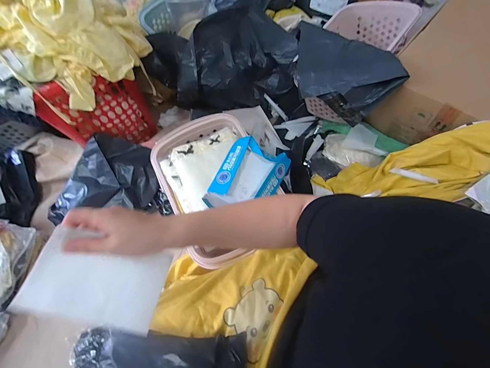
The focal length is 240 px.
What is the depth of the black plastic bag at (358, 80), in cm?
80.6
